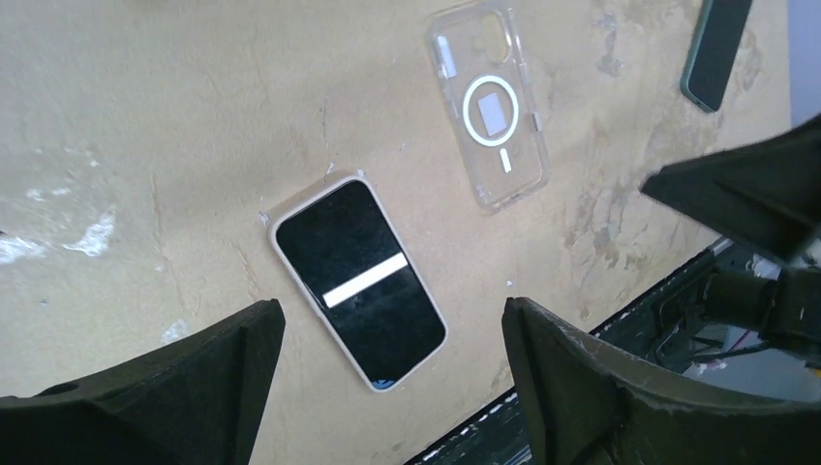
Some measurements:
the white-rimmed phone case seen at (297, 205) side-to-side offset from the gripper axis:
6.9 centimeters to the left
gripper approach offset of the dark phone seen at (340, 247):
9.9 centimeters
the dark phone seen at (340, 247) sideways distance from gripper:
4.3 centimeters to the left
